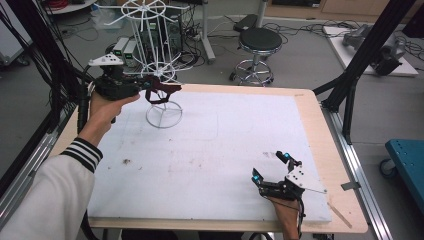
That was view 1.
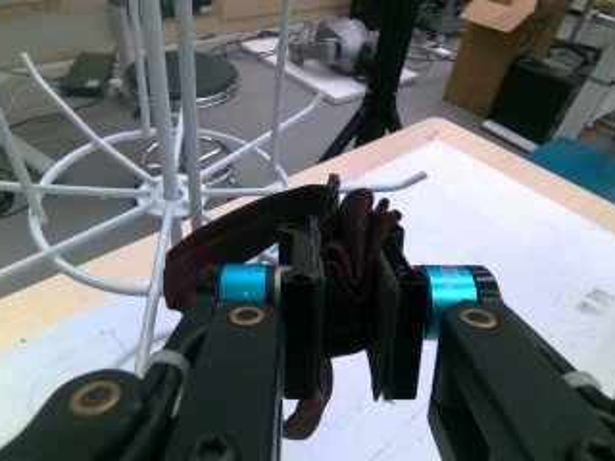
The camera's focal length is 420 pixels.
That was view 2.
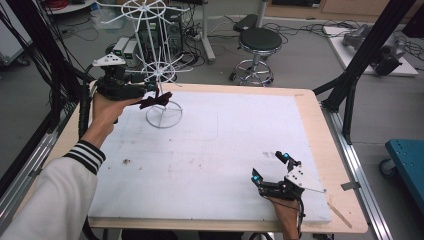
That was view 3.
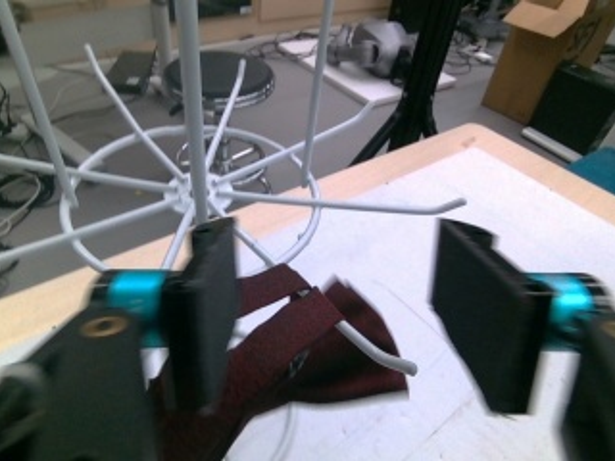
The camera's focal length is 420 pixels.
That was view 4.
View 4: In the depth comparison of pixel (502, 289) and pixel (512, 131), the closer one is pixel (502, 289).
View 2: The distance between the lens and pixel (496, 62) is seven feet.
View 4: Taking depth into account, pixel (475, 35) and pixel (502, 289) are twelve feet apart.
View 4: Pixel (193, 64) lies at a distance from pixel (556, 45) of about eight feet.
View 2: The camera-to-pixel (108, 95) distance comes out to six feet.
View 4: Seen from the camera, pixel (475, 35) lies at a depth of ten feet.
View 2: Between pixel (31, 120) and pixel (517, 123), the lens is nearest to pixel (31, 120).
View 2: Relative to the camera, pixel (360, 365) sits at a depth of one foot.
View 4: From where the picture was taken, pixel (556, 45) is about six feet away.
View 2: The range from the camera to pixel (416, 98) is eight feet.
